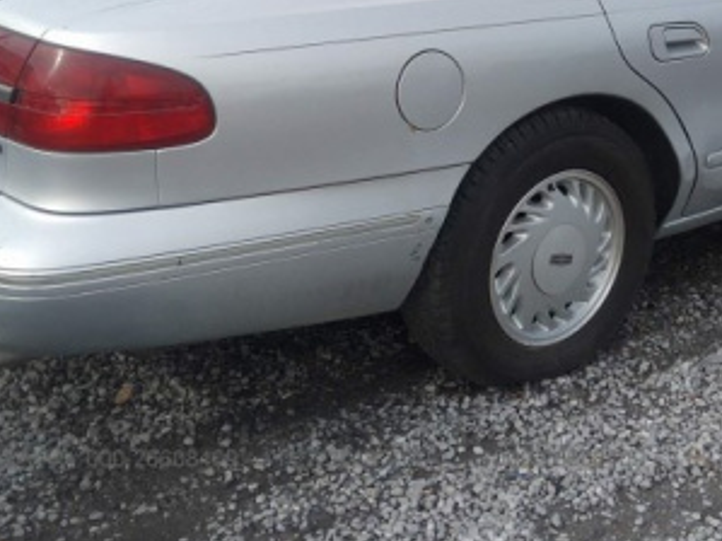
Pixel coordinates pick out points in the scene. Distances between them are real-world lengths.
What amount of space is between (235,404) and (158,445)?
0.24 metres

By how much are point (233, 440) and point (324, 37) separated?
3.45ft

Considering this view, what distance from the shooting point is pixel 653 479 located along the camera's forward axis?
2606mm

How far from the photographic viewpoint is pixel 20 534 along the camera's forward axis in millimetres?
2496

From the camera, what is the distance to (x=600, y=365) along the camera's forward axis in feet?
10.2

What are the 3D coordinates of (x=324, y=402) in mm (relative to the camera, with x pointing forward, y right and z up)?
(2960, -90, -340)

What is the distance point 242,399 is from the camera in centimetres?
297

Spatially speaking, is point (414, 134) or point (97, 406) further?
point (97, 406)

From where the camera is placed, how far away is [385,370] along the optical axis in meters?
3.11

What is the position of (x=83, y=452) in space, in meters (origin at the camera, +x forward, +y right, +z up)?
(2.77, -0.65, -0.43)

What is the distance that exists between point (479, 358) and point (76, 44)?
1260 mm

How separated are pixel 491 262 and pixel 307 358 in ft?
2.31

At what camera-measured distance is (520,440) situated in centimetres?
277

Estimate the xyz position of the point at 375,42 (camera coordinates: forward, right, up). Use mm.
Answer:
(2351, 31, 489)

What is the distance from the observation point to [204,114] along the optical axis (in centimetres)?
221

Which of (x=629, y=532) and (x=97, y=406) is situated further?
(x=97, y=406)

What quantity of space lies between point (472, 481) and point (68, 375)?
1.16 metres

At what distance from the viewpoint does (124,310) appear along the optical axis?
2.27m

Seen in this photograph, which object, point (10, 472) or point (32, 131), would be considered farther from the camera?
point (10, 472)

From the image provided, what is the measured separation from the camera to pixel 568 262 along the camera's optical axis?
290 centimetres

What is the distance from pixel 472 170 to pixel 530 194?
0.71 feet
